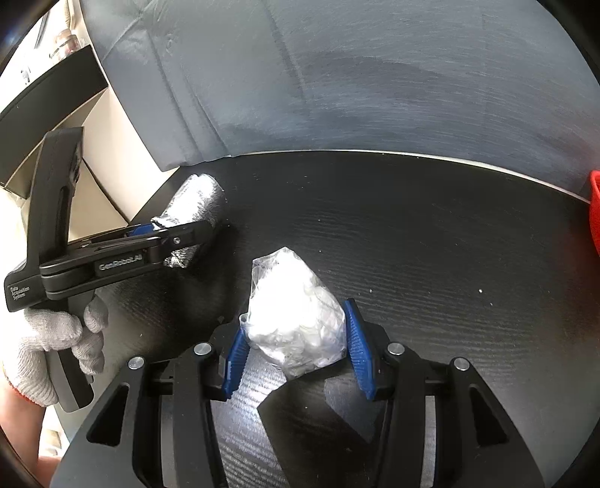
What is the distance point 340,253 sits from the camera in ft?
0.570

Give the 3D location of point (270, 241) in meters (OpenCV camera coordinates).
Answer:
(-0.023, -0.006, 0.200)

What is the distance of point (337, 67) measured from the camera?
0.175 metres

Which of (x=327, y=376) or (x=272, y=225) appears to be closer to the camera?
(x=327, y=376)

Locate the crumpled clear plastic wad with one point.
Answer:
[296,319]

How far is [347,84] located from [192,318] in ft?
0.865

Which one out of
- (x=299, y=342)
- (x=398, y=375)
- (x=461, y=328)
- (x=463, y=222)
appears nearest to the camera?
(x=398, y=375)

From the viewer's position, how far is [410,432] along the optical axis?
0.125ft

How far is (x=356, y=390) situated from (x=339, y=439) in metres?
0.032

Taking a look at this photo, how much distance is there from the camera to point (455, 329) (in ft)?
0.370

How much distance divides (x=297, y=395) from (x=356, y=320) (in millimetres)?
64

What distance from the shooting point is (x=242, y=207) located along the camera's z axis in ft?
0.800

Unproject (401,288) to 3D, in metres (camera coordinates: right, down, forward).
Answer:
(0.070, 0.026, 0.142)

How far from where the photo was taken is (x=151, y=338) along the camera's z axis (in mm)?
164

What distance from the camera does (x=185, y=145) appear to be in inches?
13.41

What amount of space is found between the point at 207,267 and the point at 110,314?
5.83 inches

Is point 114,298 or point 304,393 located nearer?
point 304,393

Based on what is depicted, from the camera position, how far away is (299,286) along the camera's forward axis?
91 millimetres
